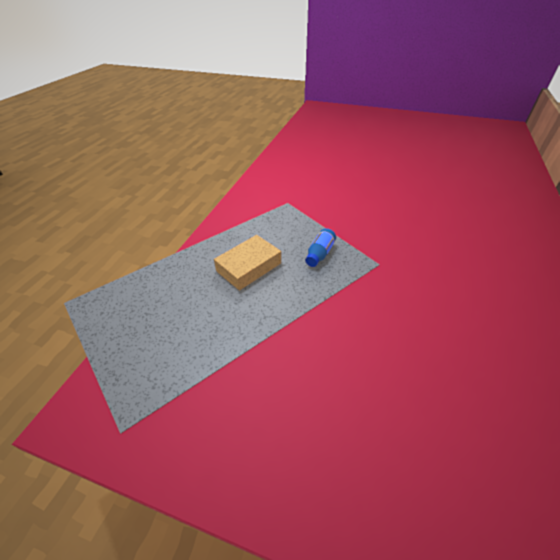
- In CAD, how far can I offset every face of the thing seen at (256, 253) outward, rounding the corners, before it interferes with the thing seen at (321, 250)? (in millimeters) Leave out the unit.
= 56
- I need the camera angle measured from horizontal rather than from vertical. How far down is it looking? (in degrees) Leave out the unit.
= 45
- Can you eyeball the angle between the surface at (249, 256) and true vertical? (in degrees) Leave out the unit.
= 90
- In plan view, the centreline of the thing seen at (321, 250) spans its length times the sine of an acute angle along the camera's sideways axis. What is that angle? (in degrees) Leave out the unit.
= 27
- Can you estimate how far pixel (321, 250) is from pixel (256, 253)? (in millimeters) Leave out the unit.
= 150
